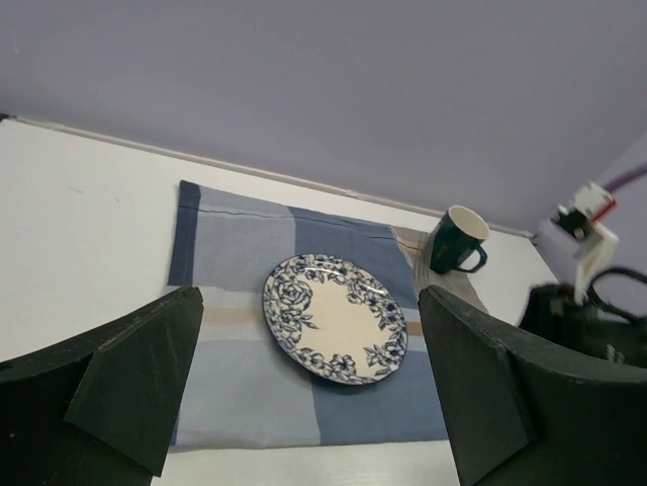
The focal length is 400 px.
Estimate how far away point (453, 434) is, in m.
0.116
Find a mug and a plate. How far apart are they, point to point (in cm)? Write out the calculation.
Mug: at (461, 230), depth ≈ 66.2 cm
Plate: at (334, 318), depth ≈ 55.5 cm
Gap across the image ≈ 25.1 cm
Depth gap = 66.2 − 55.5 = 10.7 cm
Straight-line distance = √(gap across the image² + depth gap²) = √(25.1² + 10.7²) = 27.3 cm
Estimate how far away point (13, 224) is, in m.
0.475
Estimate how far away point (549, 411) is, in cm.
6.5
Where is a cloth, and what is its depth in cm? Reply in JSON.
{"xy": [250, 399], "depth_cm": 43.3}
